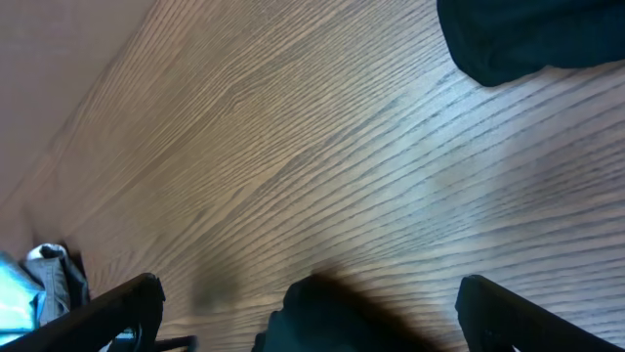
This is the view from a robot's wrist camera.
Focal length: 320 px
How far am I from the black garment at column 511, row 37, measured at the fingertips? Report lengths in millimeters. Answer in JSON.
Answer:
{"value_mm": 194}
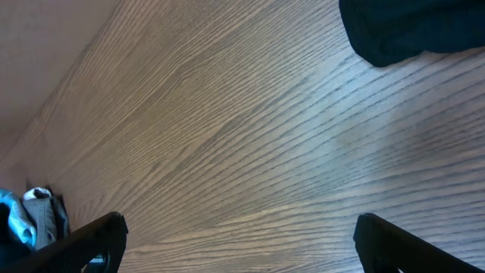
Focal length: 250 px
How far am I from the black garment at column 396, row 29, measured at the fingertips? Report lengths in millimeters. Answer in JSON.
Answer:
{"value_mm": 194}
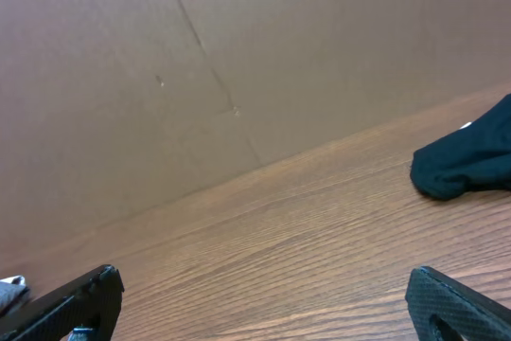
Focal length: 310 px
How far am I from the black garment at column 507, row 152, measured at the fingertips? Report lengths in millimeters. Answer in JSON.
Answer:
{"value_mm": 374}
